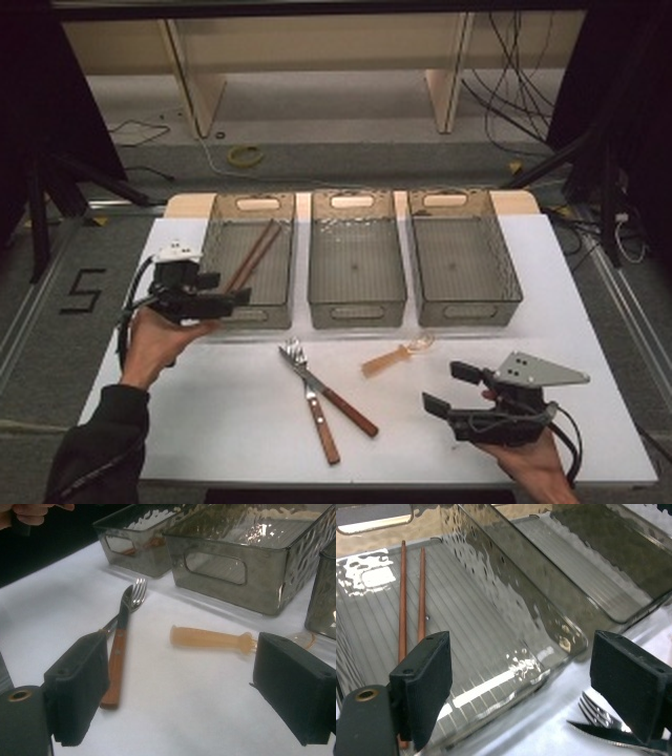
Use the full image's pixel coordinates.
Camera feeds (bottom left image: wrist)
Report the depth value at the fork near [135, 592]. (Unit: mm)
336
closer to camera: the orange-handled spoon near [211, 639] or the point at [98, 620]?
orange-handled spoon near [211, 639]
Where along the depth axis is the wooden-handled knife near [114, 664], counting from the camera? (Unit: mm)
228
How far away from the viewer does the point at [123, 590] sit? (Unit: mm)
357
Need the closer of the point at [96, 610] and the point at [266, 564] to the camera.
point at [266, 564]
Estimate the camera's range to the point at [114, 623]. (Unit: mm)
291
